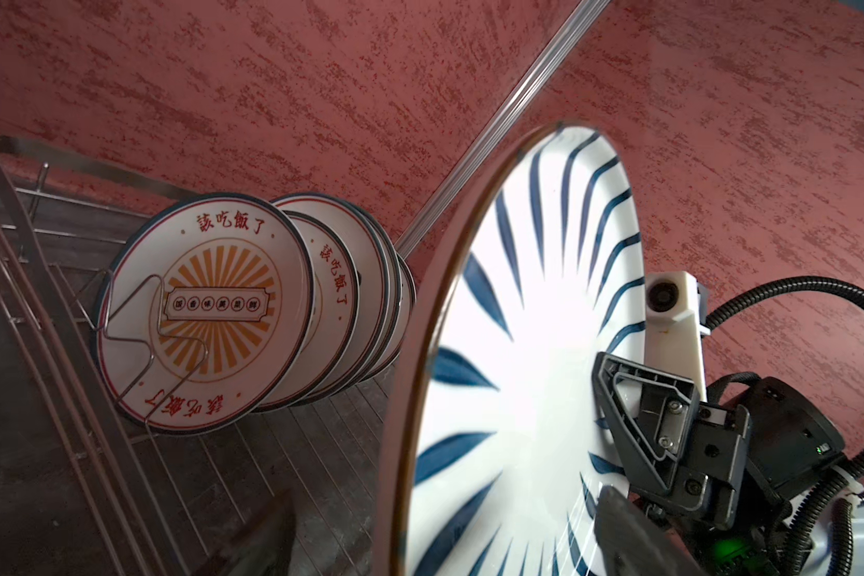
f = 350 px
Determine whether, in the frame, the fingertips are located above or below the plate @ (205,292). below
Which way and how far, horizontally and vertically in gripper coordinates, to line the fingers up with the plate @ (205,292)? left 19.3 centimetres and down 2.9 centimetres
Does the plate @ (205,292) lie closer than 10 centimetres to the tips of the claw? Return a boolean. false
